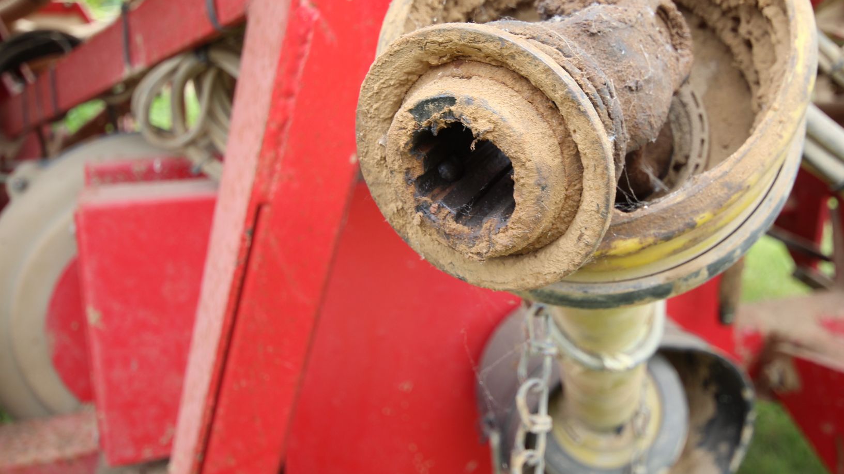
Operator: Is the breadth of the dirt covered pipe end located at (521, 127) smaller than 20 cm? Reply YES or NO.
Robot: YES
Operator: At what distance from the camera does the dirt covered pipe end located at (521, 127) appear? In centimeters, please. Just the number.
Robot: 30.3
